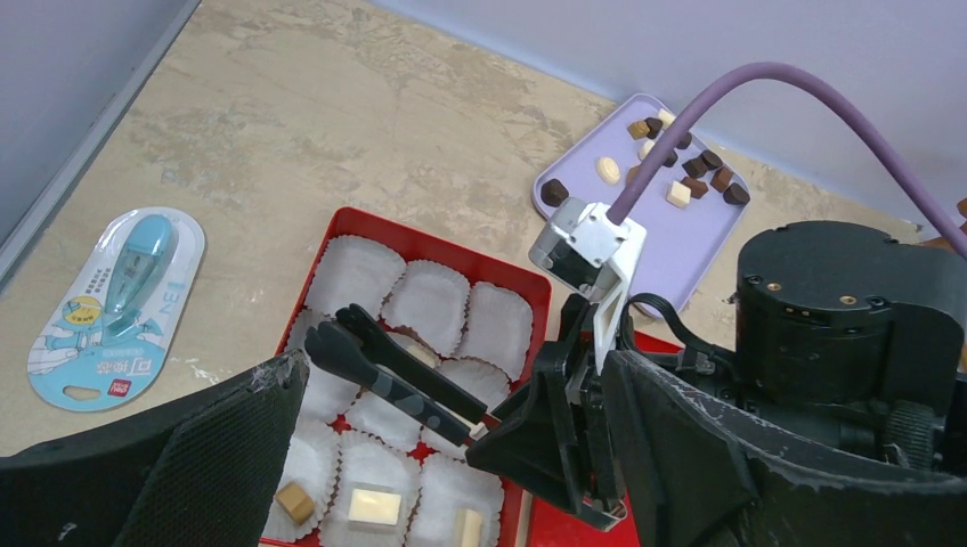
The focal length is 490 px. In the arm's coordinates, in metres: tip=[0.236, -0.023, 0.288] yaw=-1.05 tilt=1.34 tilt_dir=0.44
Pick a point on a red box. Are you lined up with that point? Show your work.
Red box: pixel (414, 244)
Spot straight below the gripper: (365, 467)
Offset right in the picture ≈ 0.019 m
Offset up in the picture ≈ 0.188 m
Picture right, in the arm's axes = (cos(yaw), sin(yaw)) = (cos(-1.05), sin(-1.05)) = (0.498, -0.867)
Picture up, in the arm's axes = (-sin(yaw), cos(yaw)) = (0.867, 0.498)
Move = offset right × picture right + offset up × picture up = 0.019 × (0.498, -0.867) + 0.188 × (0.867, 0.498) = (0.172, 0.077) m
New position = tip + move = (0.236, -0.023) + (0.172, 0.077) = (0.408, 0.054) m
Length of the move = √(0.172² + 0.077²) = 0.188 m
Lined up (within 0.02 m)? 0.188 ≥ 0.02, so no
